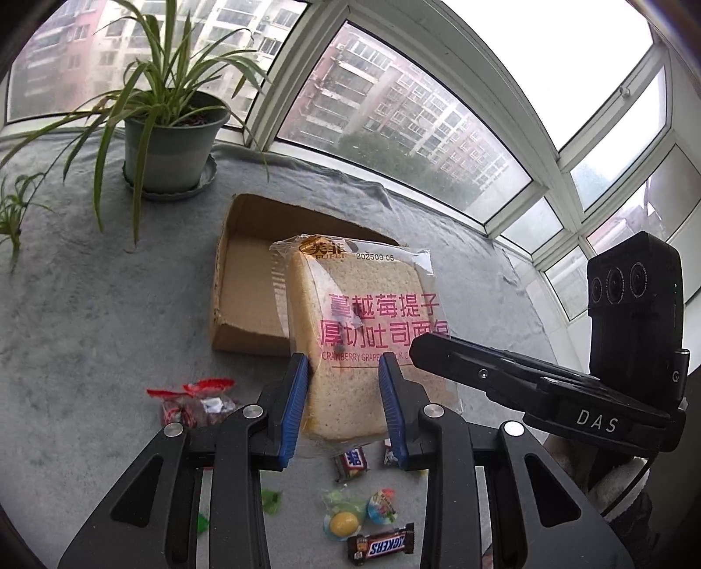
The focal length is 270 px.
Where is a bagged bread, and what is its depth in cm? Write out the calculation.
Location: (351, 301)
Edges: (291, 348), (447, 326)
Size in pixels = sqrt((447 - 291)**2 + (348 - 326)**2) = 158 px
Actual size ~ 8.4 cm
Depth = focal length * actual size / size in pixels = 270 * 8.4 / 158 = 14.4 cm
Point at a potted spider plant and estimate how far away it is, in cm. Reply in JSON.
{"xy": [174, 121], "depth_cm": 23.2}
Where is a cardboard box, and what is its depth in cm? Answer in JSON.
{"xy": [242, 279], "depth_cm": 28.9}
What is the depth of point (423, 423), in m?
0.073
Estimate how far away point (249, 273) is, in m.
0.298
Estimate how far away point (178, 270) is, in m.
0.255
